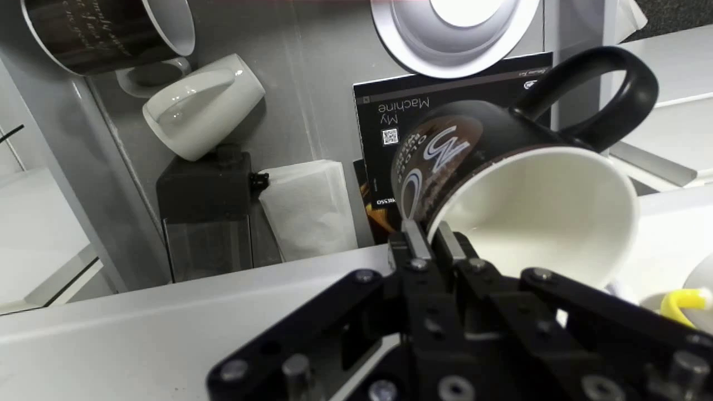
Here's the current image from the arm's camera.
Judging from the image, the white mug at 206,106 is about one hundred seven millimetres long.
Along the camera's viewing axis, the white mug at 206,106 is three hundred fifty-four millimetres out.
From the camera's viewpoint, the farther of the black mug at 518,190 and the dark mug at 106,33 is the dark mug.
